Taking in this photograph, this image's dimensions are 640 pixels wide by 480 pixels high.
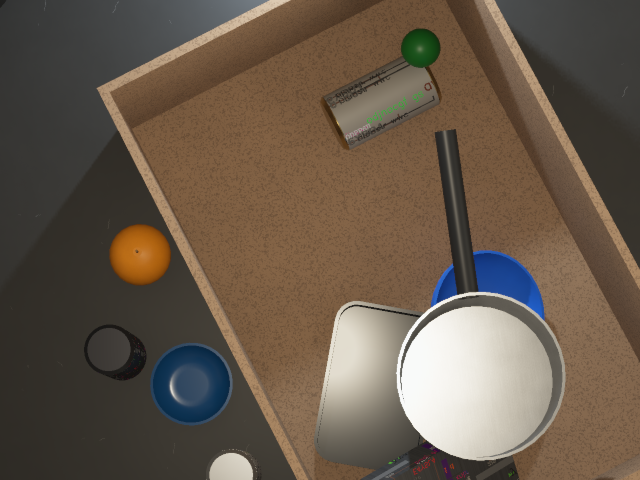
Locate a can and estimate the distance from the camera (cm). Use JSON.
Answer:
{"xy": [115, 352], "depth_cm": 205.8}

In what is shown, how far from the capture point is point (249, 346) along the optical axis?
86.14 inches

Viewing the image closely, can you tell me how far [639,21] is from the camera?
222.9cm

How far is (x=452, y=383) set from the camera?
2.081m

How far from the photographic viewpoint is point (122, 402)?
2.185 meters

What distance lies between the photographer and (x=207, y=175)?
7.252ft

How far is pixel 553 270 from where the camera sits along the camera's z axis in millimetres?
2194

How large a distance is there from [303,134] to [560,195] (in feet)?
0.975

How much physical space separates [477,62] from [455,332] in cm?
32.8

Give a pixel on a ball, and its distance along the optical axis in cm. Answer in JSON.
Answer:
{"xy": [420, 48], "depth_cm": 212.1}

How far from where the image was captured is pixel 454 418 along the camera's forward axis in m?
2.076

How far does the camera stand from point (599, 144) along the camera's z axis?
221.3 cm

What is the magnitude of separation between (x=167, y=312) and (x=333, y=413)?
0.216 metres

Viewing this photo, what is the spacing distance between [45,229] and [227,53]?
0.301m

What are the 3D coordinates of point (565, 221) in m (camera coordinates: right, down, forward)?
(0.272, -0.021, 2.192)

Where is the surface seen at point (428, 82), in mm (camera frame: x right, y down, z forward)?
(118, -172, 2155)
